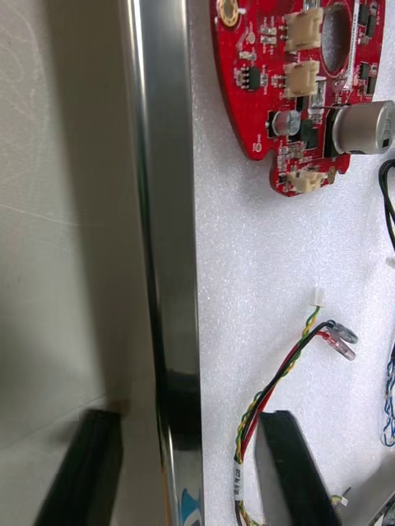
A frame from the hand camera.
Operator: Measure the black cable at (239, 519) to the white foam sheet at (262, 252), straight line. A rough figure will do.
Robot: Looks like 161 mm.
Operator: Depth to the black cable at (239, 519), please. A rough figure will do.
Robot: Roughly 188 mm from the viewpoint.
